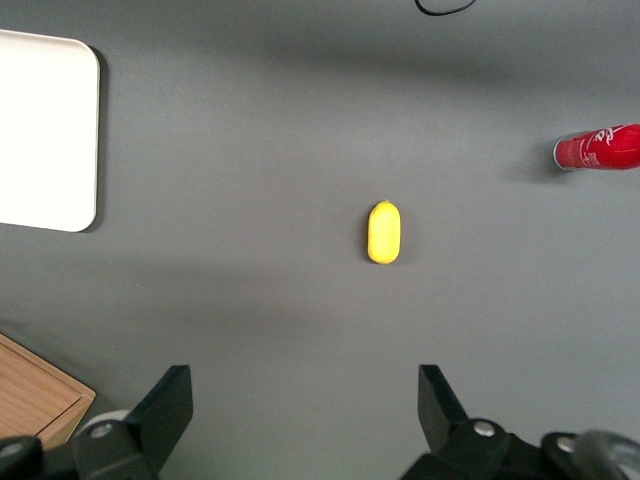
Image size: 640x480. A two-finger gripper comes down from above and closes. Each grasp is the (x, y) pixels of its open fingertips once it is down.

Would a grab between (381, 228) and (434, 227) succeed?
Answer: No

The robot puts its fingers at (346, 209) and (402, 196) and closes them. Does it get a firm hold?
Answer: No

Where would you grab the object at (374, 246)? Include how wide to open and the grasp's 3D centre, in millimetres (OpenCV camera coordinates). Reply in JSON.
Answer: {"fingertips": [[360, 231], [404, 230]], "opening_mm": 63, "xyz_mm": [82, -14, 548]}

